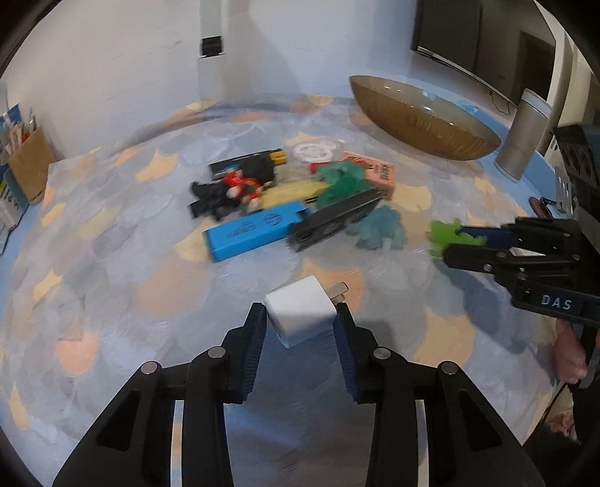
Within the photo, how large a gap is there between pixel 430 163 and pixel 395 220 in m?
0.174

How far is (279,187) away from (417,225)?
12.4 cm

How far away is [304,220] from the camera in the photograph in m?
0.148

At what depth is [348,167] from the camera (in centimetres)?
16.0

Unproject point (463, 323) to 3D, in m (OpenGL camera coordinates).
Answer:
(0.118, -0.052, -0.127)

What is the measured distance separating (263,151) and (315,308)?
0.201 meters

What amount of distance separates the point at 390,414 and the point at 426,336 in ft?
0.321

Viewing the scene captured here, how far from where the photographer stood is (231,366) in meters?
0.070

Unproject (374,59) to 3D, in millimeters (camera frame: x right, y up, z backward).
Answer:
(163, 403, -340)

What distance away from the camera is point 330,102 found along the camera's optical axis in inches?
13.29

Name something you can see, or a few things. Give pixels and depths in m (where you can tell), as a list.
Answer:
- red doll (242, 187): 0.161 m
- black box (334, 221): 0.154 m
- blue box (255, 229): 0.156 m
- white plug adapter (298, 315): 0.107 m
- grey cylinder (523, 135)

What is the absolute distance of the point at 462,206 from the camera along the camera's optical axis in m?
0.208

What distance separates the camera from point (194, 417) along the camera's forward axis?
0.145 ft

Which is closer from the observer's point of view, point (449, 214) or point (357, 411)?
point (357, 411)

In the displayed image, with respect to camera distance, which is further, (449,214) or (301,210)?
(449,214)

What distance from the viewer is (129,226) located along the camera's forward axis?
0.552 feet

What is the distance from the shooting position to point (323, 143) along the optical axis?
0.240 meters

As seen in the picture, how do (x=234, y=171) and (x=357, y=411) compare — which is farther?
(x=234, y=171)
